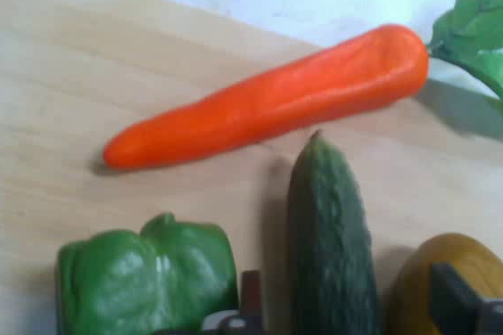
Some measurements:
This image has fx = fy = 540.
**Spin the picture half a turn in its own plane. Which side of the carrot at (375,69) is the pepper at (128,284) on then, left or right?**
right

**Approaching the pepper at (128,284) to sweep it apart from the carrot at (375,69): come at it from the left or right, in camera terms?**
right

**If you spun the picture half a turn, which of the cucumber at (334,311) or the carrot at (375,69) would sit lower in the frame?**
the carrot

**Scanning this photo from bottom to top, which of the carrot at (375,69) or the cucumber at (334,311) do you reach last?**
the carrot

